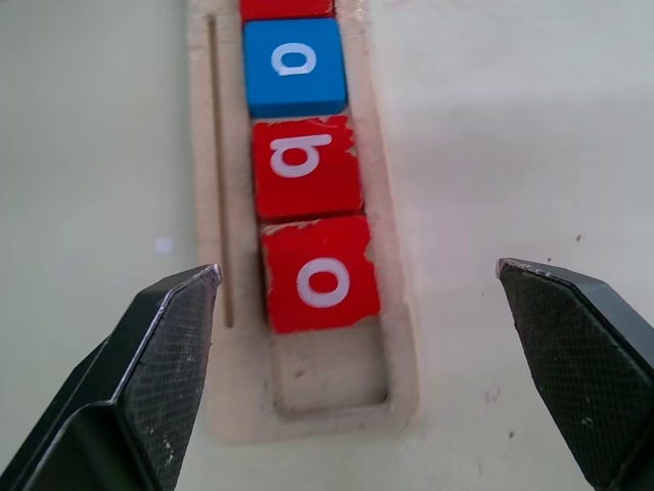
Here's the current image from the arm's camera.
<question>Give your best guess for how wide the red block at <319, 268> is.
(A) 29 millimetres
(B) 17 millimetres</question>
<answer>A</answer>
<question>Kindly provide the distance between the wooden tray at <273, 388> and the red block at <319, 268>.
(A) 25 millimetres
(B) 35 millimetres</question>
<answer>B</answer>
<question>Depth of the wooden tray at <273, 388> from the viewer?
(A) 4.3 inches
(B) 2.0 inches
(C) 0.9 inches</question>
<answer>A</answer>
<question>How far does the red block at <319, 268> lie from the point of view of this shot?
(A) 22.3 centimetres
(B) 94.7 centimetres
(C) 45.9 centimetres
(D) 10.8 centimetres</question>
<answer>D</answer>
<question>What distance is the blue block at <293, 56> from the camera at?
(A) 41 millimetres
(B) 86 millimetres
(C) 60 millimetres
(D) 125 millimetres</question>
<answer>D</answer>
